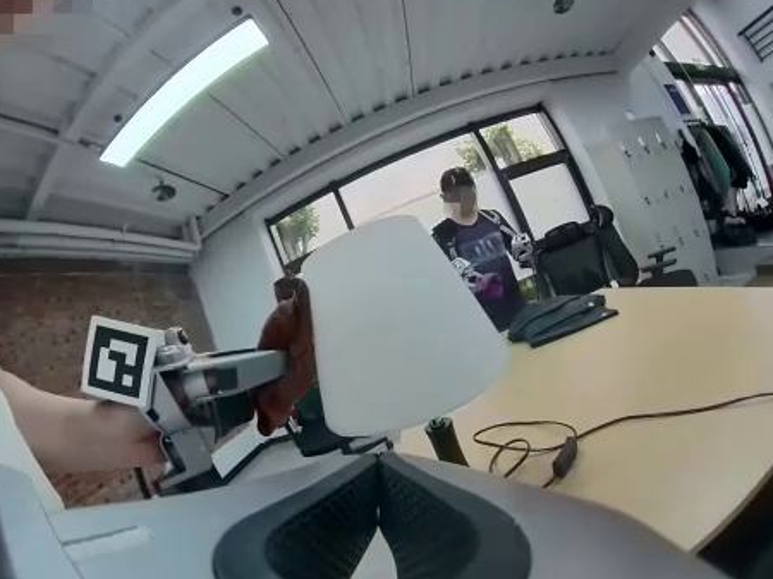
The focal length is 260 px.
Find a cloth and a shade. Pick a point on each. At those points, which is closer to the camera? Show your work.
Cloth: pixel (289, 332), depth: about 25.1 cm
Shade: pixel (406, 344), depth: about 20.0 cm
Depths: 20.0 < 25.1
Closer to the camera: shade
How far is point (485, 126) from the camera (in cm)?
231.4
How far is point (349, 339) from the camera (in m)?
0.215
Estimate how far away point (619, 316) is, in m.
0.634
